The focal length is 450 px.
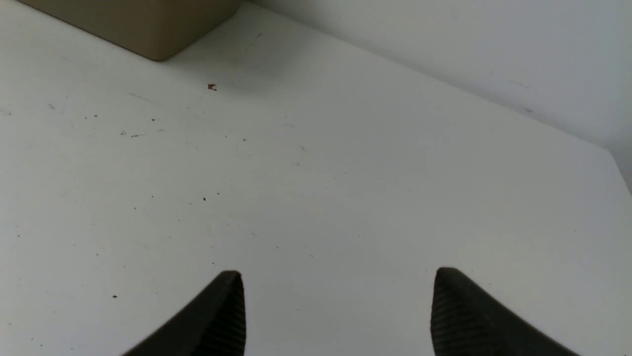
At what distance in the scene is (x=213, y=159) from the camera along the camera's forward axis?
13.40 inches

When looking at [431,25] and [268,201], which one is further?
[431,25]

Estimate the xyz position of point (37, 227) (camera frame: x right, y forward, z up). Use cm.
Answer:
(-16.4, 25.7, -2.4)

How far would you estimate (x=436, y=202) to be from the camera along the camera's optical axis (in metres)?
0.389

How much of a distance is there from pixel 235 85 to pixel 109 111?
11.8 centimetres

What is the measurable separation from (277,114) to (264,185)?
9.5 centimetres

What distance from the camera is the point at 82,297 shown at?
0.776 feet

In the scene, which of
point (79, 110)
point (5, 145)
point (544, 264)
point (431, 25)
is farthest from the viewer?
point (431, 25)

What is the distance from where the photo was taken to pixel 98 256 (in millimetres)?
255

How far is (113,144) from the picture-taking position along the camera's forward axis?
32.0cm

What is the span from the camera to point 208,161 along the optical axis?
33.6cm

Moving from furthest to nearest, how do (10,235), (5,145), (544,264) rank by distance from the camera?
(544,264)
(5,145)
(10,235)

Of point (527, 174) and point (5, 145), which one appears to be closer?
point (5, 145)

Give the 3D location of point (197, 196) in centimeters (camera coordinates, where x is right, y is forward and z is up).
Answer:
(-8.9, 31.0, -0.7)

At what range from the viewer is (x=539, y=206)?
0.436 meters

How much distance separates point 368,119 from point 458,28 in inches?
7.54

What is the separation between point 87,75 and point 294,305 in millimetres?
254

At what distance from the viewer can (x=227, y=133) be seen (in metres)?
0.367

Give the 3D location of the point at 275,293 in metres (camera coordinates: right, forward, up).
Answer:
(-0.031, 0.274, -0.066)

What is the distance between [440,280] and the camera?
0.363 feet

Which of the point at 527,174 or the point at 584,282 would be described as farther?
the point at 527,174

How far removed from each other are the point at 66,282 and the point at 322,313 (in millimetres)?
143

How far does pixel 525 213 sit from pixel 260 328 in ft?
0.927
